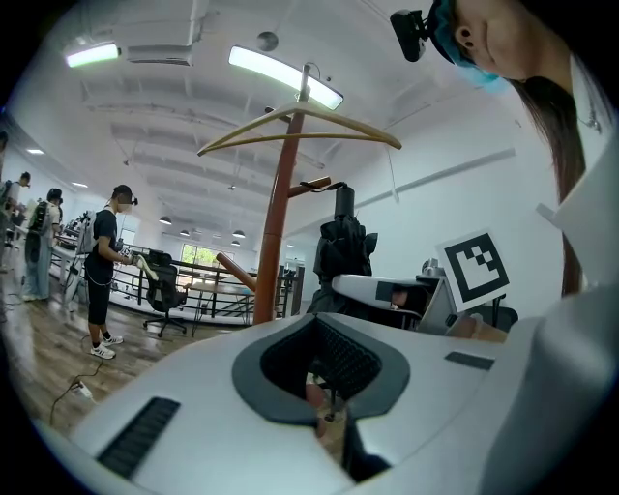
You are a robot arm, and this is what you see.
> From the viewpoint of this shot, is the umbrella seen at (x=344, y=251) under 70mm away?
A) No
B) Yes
A)
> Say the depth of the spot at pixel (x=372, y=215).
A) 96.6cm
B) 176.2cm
B)
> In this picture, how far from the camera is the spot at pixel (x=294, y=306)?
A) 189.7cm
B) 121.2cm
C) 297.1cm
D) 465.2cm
C)
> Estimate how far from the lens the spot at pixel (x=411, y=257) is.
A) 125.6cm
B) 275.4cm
A)
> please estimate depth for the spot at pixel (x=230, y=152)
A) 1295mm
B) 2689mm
B)
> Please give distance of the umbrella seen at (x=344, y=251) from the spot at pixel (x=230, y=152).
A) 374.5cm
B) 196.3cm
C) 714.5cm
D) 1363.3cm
A)
